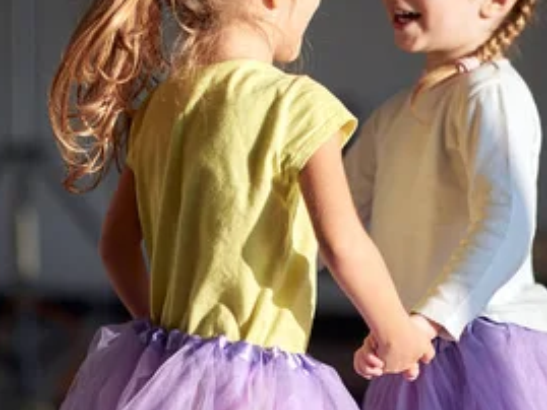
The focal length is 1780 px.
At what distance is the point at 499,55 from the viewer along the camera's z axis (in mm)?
2056

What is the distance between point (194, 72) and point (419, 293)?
1.30 feet

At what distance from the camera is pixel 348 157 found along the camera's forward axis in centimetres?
211

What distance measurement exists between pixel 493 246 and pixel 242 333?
289 mm

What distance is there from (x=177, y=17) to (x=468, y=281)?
0.41m

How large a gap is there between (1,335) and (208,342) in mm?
3179

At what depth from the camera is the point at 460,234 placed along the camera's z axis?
198 cm

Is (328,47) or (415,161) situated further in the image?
(328,47)

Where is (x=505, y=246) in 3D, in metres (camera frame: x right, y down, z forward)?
(0.25, 0.04, 1.89)

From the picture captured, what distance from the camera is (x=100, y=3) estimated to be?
1.82m

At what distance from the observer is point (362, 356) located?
5.95ft

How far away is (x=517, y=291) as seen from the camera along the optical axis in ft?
6.62

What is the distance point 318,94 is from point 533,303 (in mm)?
428

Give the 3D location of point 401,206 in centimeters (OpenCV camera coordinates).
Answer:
(15, 0, 203)

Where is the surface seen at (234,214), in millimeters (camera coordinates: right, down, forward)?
(-39, 9, 1775)

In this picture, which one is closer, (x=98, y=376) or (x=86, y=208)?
(x=98, y=376)

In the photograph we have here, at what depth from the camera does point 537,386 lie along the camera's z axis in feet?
6.43

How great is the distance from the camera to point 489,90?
1942mm

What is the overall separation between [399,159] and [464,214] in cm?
11

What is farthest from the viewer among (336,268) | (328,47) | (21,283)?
(328,47)

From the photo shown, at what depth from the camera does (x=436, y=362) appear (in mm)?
1981

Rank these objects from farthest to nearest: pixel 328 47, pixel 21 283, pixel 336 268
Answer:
1. pixel 328 47
2. pixel 21 283
3. pixel 336 268

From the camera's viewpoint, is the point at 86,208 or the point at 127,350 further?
the point at 86,208
